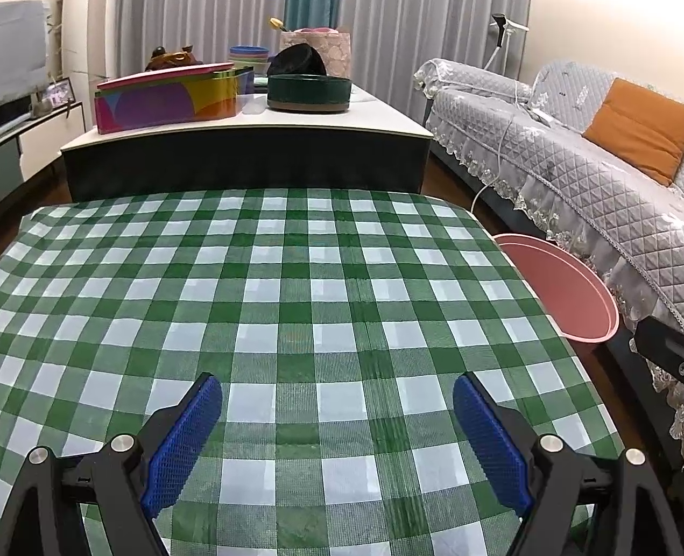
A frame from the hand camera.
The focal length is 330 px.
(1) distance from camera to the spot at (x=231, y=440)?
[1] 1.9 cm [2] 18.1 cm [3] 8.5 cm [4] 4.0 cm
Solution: 2
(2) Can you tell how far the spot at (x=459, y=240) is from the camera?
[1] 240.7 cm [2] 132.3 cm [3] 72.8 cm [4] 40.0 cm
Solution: 4
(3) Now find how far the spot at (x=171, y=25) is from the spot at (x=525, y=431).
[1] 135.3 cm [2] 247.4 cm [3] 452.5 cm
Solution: 2
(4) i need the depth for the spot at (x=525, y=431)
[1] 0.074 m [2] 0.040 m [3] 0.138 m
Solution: 1
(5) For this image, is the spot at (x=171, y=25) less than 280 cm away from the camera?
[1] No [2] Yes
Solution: 2
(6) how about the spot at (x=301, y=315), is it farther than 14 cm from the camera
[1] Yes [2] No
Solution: 1
